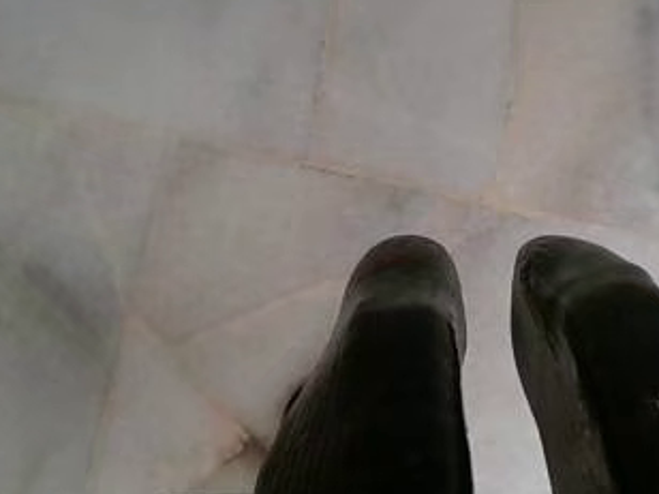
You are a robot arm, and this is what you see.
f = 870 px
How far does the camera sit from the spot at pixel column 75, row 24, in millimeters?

731

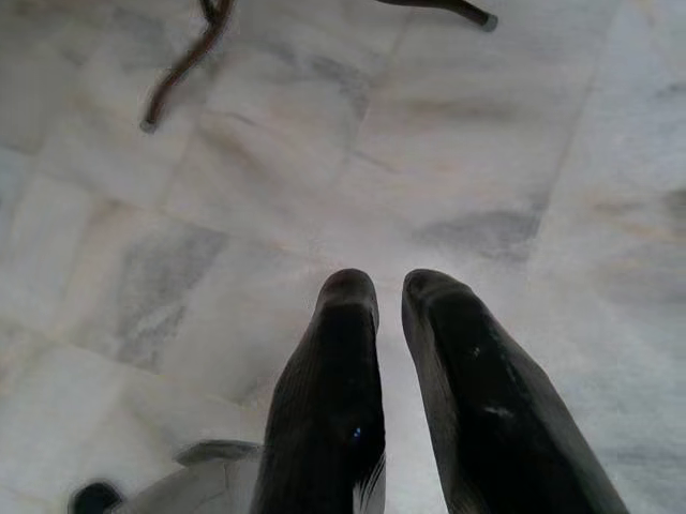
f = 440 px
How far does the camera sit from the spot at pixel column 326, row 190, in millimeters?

729

